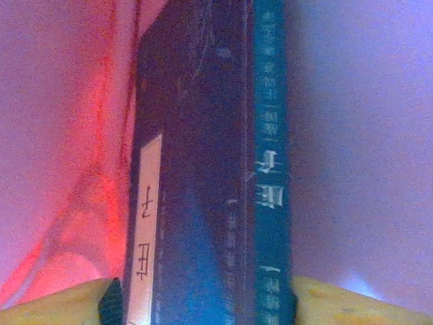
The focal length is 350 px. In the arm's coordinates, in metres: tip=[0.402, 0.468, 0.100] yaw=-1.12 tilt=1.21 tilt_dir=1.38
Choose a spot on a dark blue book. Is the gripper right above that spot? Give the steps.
Dark blue book: at (207, 171)
Going straight down, the gripper lands at: (206, 293)
Offset right in the image ≈ -0.006 m
Offset up in the image ≈ 0.034 m
Image right, in the arm's axes = (cos(yaw), sin(yaw)) = (cos(-1.12), sin(-1.12)) = (0.436, -0.900)
Image up, in the arm's axes = (-sin(yaw), cos(yaw)) = (0.900, 0.436)
Move = offset right × image right + offset up × image up = -0.006 × (0.436, -0.900) + 0.034 × (0.900, 0.436) = (0.028, 0.020) m
Goal = tip + move = (0.402, 0.468) + (0.028, 0.020) = (0.430, 0.488) m
Distance to move = √(0.028² + 0.020²) = 0.034 m
Lined up (within 0.02 m)? 0.034 ≥ 0.02, so no
